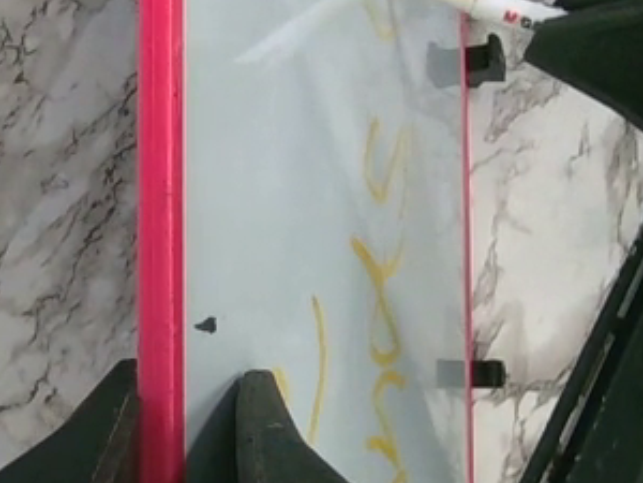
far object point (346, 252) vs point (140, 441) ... point (346, 252)
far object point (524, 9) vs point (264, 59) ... point (524, 9)
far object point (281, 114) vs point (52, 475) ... point (281, 114)
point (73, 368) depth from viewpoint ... 0.322 meters
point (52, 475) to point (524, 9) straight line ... 0.201 meters
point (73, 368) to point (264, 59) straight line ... 0.195 meters
